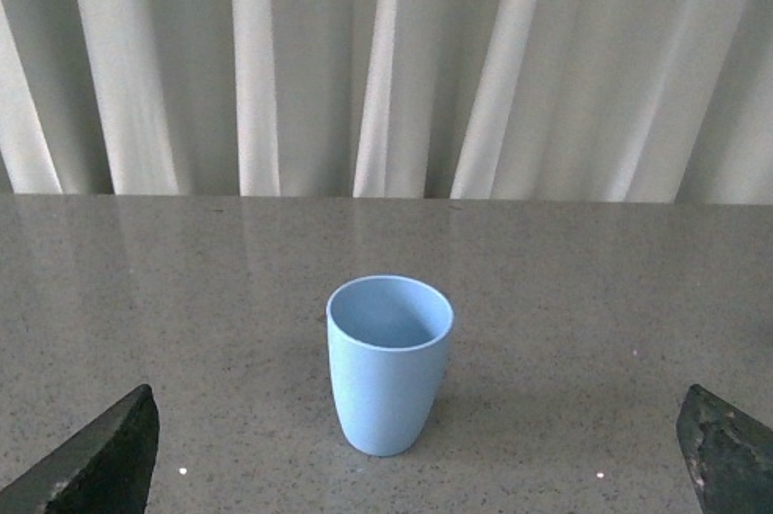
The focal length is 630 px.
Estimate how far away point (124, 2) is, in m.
0.612
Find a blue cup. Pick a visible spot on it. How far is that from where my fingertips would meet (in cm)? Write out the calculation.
Where the fingertips would meet: at (408, 408), depth ≈ 10.2 cm
Blue cup: at (389, 361), depth ≈ 35.6 cm
Forward = object depth − fingertip depth = 35.6 − 10.2 = 25.4 cm
Right of the fingertips ≈ 1.2 cm
Down from the fingertips ≈ 2.7 cm
Straight-line distance = √(forward² + right² + down²) = √(25.4² + 1.2² + 2.7²) = 25.6 cm
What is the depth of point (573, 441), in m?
0.429
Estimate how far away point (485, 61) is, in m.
0.658
